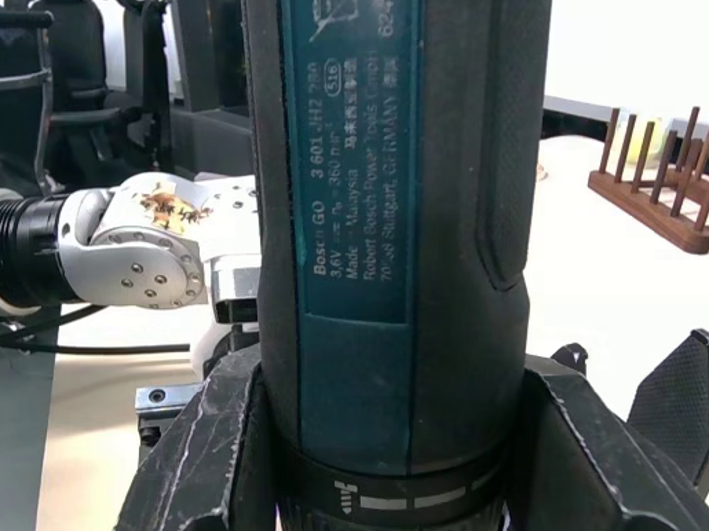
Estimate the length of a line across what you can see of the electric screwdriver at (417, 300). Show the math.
Real size ≈ 3.4 cm
Opposite edges: (259, 300), (527, 300)
Apparent size = 527 - 259 = 268 px
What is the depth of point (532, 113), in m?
0.062
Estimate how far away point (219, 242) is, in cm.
24.7
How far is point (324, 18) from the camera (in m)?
0.057
